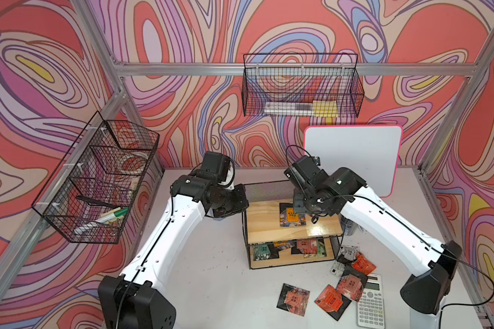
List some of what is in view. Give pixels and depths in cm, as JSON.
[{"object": "white patterned tea bag", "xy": [349, 252], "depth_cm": 93.9}, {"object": "yellow sticky notes", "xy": [320, 106], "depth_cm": 92.4}, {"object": "green tea bag lower shelf", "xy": [260, 252], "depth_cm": 94.5}]
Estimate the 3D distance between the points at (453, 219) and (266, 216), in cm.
74.6
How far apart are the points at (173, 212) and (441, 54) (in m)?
0.958
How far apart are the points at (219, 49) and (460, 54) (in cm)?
78.1
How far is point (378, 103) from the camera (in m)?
1.029
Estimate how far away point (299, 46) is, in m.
0.885
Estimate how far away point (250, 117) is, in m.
1.081
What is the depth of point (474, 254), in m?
0.957
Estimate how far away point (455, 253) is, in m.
0.477
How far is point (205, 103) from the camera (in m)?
1.032
